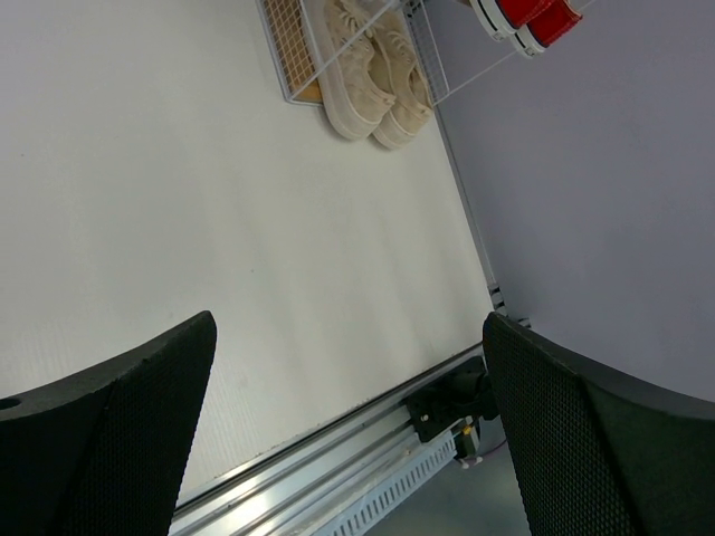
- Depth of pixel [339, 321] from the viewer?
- 58.0 cm
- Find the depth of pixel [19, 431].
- 6.2 cm
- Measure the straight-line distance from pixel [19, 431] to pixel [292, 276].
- 48.7 cm
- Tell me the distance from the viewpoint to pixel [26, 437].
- 6.3 cm
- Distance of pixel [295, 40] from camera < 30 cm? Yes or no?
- No
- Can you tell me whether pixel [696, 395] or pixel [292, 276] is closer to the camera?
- Pixel [292, 276]
